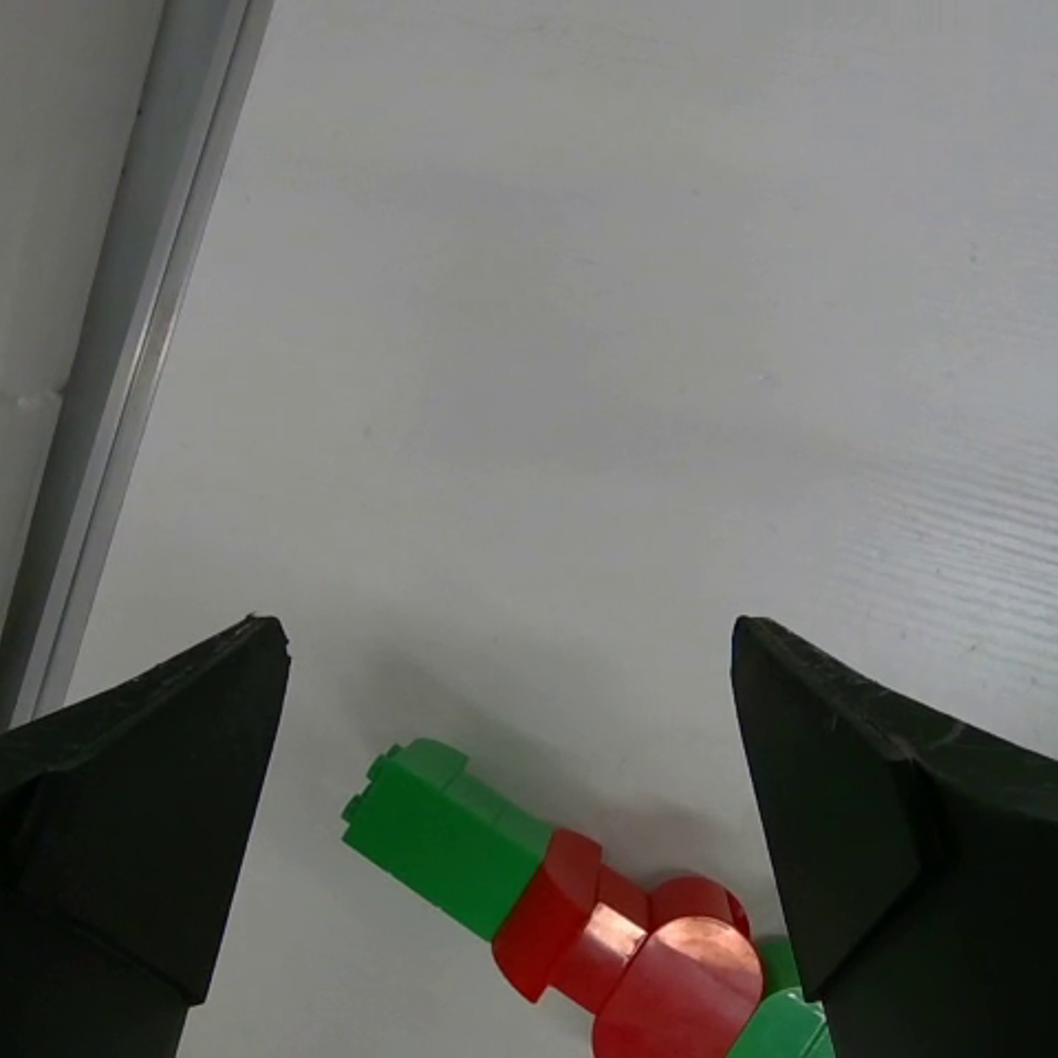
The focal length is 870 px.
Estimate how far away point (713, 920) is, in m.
0.262
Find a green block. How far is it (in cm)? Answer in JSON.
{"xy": [424, 821], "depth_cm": 27.5}
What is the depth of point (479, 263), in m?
0.341
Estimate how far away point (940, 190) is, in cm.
30.3
